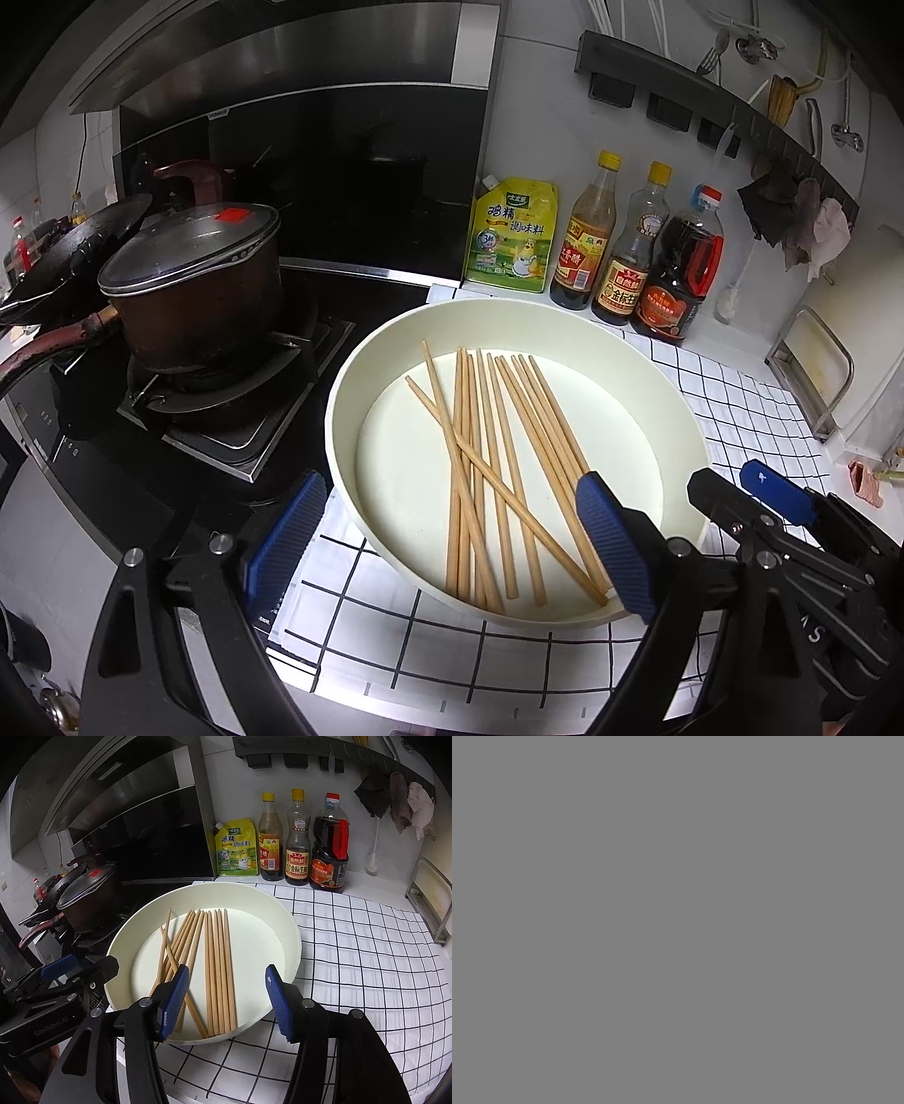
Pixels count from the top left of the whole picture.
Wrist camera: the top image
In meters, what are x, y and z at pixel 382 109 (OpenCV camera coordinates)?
(-0.090, -0.354, 0.345)

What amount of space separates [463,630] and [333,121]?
577 millimetres

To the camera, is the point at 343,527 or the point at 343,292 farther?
the point at 343,292

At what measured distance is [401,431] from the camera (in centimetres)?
27.0

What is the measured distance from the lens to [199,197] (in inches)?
9.72

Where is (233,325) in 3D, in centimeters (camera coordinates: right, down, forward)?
(-18.1, -4.5, 24.5)

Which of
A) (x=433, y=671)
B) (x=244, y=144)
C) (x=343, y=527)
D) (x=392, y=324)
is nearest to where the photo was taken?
(x=433, y=671)

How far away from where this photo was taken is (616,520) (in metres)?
0.08

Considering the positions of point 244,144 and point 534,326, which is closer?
point 534,326

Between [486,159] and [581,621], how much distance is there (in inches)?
21.47

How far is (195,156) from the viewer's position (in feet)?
1.32

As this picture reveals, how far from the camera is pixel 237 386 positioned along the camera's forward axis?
25.4 cm

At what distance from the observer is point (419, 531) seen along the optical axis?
210mm

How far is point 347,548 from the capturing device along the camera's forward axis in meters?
0.21

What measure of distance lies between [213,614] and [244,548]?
23mm

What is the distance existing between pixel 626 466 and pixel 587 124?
17.89 inches

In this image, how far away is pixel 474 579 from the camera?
0.19 m
